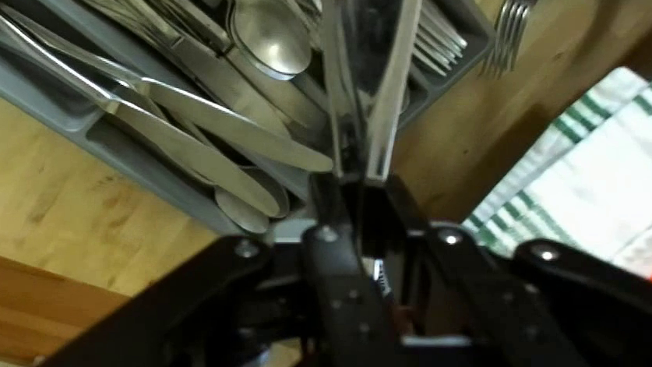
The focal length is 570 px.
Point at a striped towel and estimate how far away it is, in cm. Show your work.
Position in the image: (651, 153)
Opposite edges: (583, 98), (646, 229)
Size in the image = √((646 − 583)² + (229 − 98)²) = 145 px
Actual size ≈ 9.2 cm
Depth = focal length × actual size / size in the image = 570 × 9.2 / 145 = 36.2 cm
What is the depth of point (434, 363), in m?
0.091
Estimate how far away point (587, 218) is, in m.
0.374
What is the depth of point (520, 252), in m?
0.121
